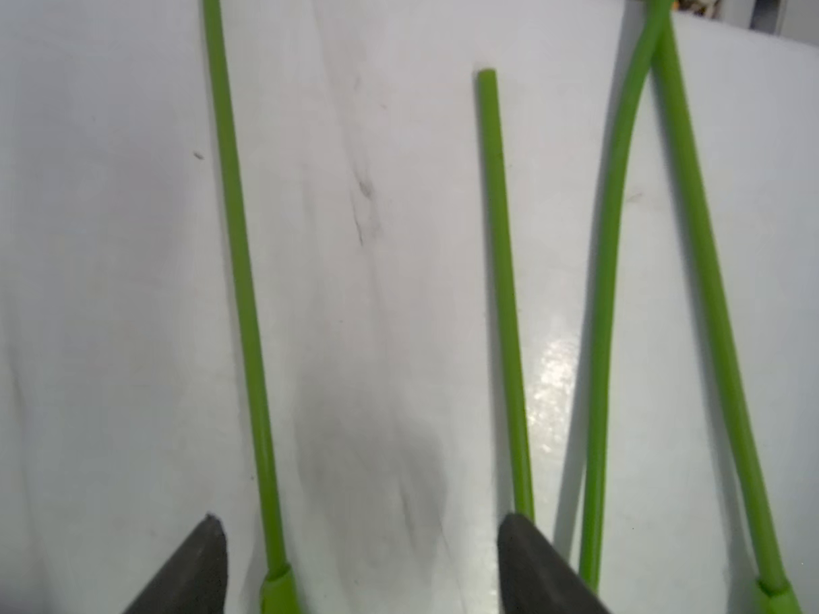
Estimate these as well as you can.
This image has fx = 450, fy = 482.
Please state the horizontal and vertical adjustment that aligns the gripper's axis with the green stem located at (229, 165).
Left 3.7 cm and up 5.9 cm.
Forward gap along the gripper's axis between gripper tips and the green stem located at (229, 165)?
6.2 cm.
